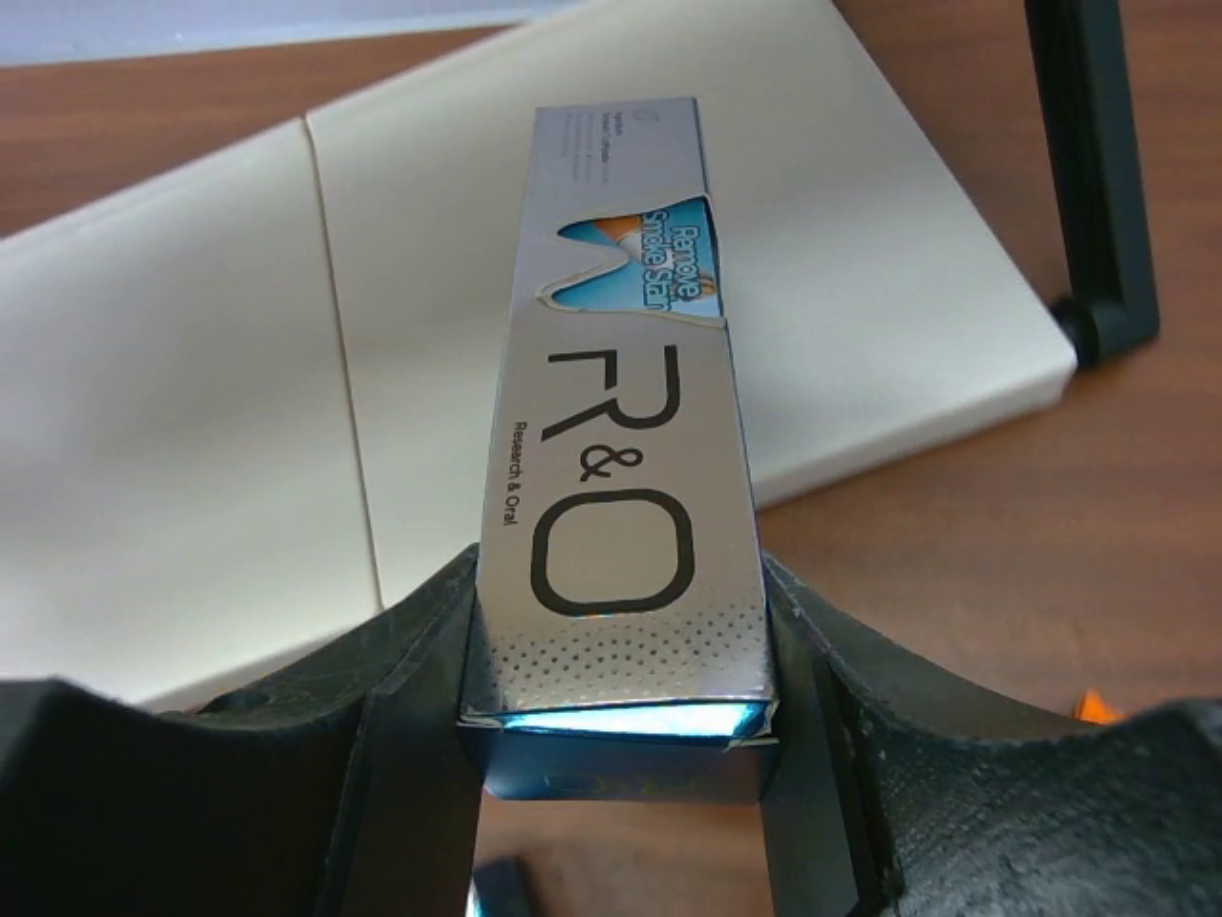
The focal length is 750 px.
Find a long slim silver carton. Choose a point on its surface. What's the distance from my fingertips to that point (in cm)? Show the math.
Where the fingertips would meet: at (619, 561), depth: about 14.9 cm
Long slim silver carton: at (621, 682), depth: about 10.6 cm
Ahead = object depth - fingertip depth = 10.6 - 14.9 = -4.3 cm
Right of the fingertips: about 0.1 cm
Down from the fingertips: about 1.2 cm
Straight-line distance = sqrt(ahead^2 + right^2 + down^2) = sqrt((-4.3)^2 + 0.1^2 + 1.2^2) = 4.5 cm
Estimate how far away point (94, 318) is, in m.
0.32
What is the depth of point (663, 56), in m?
0.31
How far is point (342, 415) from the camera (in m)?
0.27
